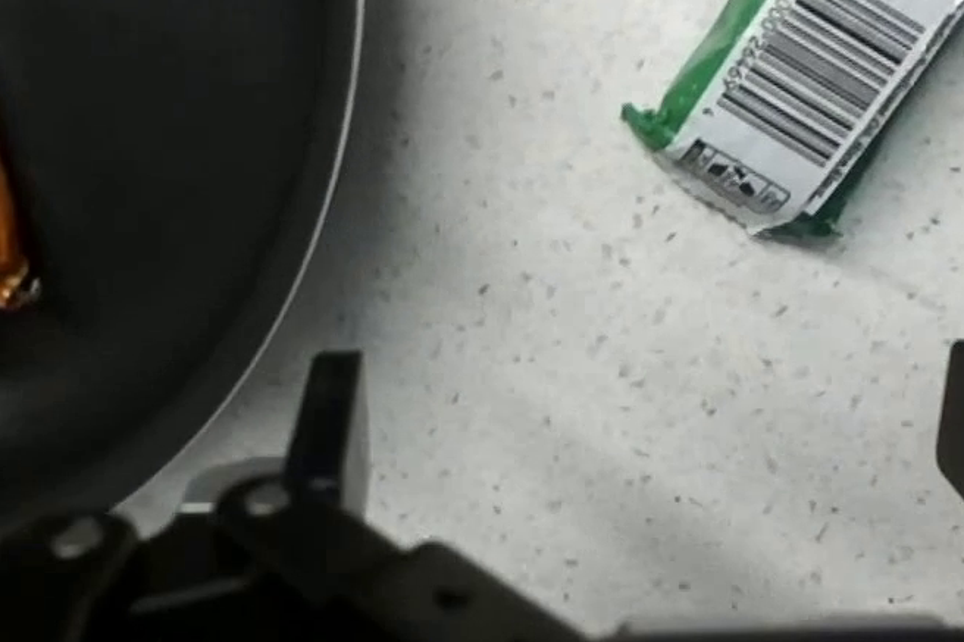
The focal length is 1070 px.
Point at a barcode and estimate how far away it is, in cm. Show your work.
Pixel: (806, 83)
Endpoints: (764, 28), (876, 103)
Size in pixels = sqrt((876 - 764)**2 + (103 - 28)**2) = 135 px
Actual size ~ 2.6 cm
Depth = focal length * actual size / size in pixels = 1070 * 2.6 / 135 = 20.6 cm
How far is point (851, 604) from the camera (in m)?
0.262
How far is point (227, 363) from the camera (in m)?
0.210
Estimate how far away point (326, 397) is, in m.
0.140
